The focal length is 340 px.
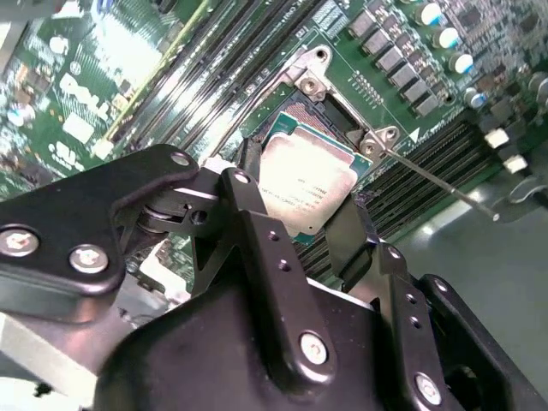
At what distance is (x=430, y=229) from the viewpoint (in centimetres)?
21.0

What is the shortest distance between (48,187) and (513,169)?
197 millimetres

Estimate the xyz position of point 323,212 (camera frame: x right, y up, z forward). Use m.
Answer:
(0.023, -0.004, 0.153)

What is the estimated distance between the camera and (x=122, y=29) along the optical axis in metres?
0.16

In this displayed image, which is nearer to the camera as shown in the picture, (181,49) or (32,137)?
(181,49)

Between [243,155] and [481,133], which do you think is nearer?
[243,155]

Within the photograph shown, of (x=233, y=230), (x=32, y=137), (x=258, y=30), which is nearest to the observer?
(x=233, y=230)

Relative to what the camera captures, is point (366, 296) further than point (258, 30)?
No

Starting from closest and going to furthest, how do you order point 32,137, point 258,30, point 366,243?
point 366,243 → point 258,30 → point 32,137

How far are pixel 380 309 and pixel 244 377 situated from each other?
49mm

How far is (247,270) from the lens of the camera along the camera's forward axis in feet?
0.26

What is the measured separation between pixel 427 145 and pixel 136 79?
15.5 cm

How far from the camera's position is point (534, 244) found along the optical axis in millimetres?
158

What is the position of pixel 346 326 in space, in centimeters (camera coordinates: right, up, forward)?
(1.7, -2.9, 8.0)

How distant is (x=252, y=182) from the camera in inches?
4.34

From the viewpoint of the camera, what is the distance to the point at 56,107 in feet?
0.57

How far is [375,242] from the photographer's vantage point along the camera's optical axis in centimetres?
12.4

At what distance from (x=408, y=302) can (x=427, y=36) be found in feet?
0.42

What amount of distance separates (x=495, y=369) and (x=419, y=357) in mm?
28

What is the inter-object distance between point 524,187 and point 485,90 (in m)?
0.06

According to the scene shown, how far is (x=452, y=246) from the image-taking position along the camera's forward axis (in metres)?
0.19

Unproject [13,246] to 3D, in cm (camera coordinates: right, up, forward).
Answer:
(-4.3, -0.7, 5.5)

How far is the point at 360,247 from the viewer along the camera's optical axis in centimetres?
12.6
